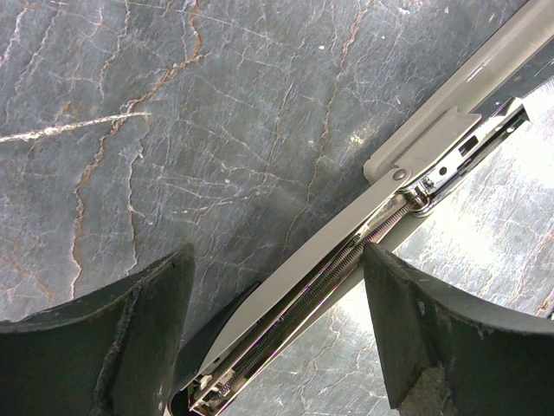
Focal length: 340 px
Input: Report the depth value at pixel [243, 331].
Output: Approx. 138 mm.
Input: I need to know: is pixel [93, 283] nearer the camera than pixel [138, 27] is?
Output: No.
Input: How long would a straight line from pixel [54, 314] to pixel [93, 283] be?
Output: Approx. 75 mm.
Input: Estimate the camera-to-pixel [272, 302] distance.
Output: Approx. 140 mm.
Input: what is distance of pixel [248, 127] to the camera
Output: Approx. 143 mm.
